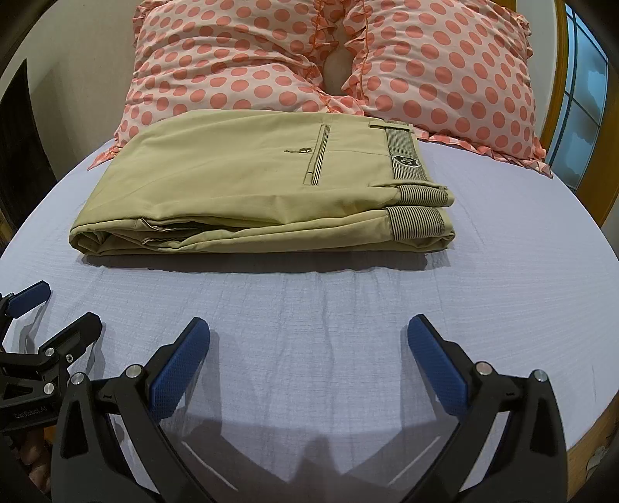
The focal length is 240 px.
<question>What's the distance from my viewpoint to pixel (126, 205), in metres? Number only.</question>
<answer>0.126</answer>
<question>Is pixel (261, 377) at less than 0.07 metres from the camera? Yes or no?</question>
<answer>no</answer>
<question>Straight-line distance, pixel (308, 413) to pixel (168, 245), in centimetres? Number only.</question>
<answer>11.9</answer>
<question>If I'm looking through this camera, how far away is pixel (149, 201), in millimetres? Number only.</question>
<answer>129</answer>
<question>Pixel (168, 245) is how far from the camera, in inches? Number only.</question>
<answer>5.0</answer>
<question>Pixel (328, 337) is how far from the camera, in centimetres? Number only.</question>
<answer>11.1</answer>
